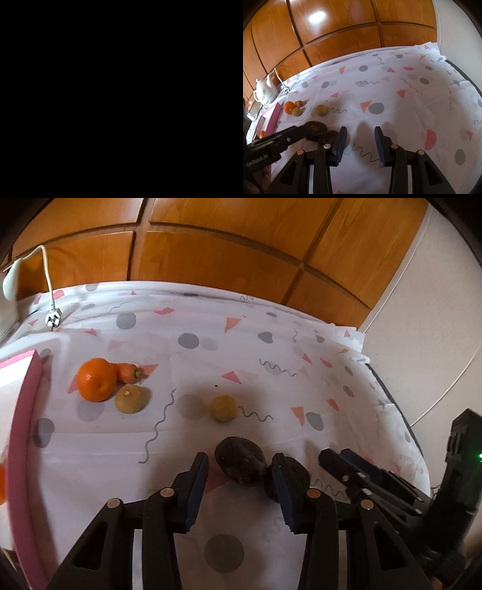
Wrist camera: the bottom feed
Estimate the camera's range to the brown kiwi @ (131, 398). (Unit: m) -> 0.137 m
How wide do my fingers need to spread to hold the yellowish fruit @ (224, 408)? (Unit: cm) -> 2.6 cm
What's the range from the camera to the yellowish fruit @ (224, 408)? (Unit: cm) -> 17.2 cm
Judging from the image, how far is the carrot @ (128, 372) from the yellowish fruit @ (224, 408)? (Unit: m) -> 0.101 m
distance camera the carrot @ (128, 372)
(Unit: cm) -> 15.5 cm
